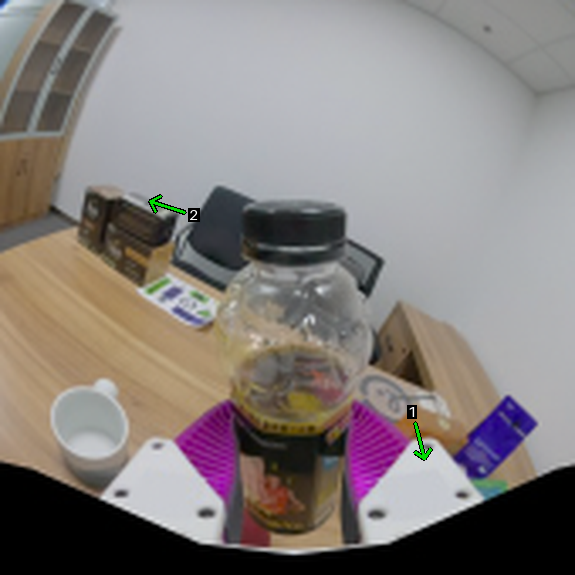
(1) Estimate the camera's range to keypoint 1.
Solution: about 0.08 m
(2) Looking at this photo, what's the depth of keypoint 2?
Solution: about 0.59 m
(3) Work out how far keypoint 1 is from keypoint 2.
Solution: about 0.67 m
